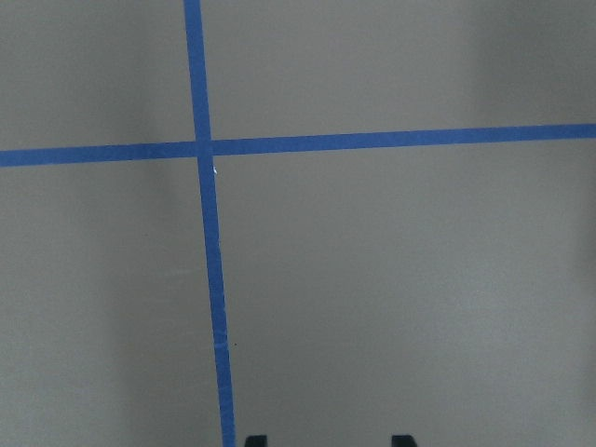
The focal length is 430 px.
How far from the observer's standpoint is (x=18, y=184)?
0.276 m

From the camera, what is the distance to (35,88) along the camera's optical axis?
26.7 centimetres

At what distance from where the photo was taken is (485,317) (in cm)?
32.4

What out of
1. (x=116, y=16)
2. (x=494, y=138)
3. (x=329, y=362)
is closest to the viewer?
(x=116, y=16)

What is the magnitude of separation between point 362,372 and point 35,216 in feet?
0.824

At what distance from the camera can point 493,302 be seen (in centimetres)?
32.2

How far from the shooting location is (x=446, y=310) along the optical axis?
0.320m

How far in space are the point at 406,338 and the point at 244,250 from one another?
0.137m

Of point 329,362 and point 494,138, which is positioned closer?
point 494,138

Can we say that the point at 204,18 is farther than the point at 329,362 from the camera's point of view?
No

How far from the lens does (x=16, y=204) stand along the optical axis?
0.914 feet

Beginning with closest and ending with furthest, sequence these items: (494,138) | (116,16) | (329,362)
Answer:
(116,16)
(494,138)
(329,362)

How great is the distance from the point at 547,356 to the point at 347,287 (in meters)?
0.170

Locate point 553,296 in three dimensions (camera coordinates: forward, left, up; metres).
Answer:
(0.325, -0.193, -0.054)

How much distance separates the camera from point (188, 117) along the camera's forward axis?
0.278 m

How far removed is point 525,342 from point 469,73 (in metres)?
0.205

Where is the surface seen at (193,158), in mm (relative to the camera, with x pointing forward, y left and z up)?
(283, 69, 44)

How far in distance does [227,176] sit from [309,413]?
186 millimetres

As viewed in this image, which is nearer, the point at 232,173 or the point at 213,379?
the point at 232,173

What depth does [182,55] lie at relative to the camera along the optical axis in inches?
10.66

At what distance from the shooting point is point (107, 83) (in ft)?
0.885

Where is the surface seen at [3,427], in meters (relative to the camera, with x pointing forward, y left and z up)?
(0.306, 0.211, -0.145)
